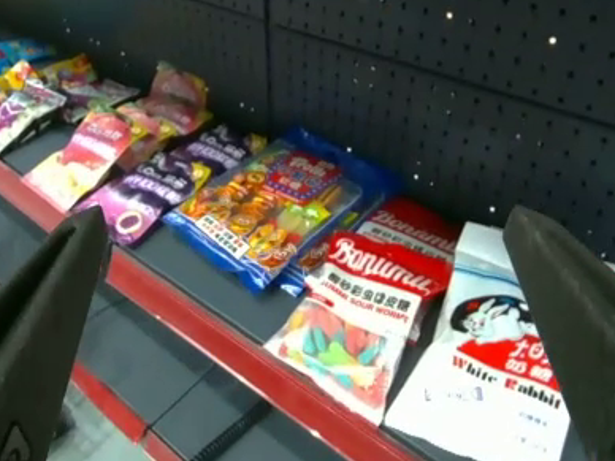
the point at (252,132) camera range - 0.795 meters
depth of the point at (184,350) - 0.961 meters
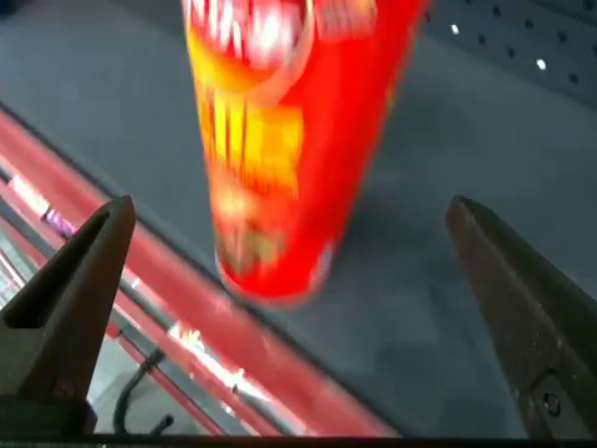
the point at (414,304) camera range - 0.231 meters
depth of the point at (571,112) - 0.334 meters
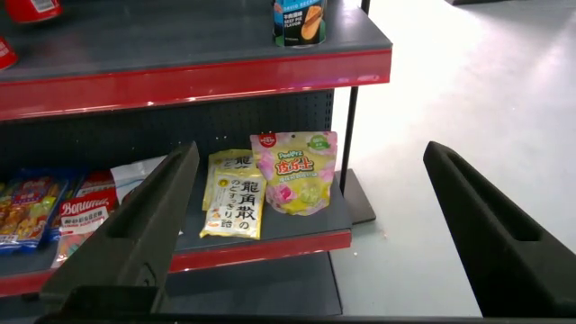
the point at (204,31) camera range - 0.404 meters
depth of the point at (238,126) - 0.802 meters
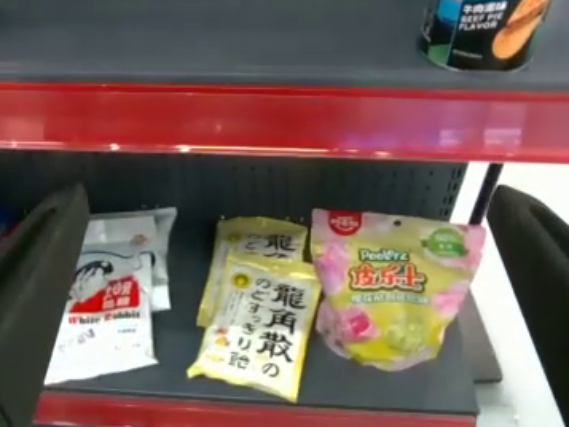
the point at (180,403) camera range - 0.608 meters
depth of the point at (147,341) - 0.640 meters
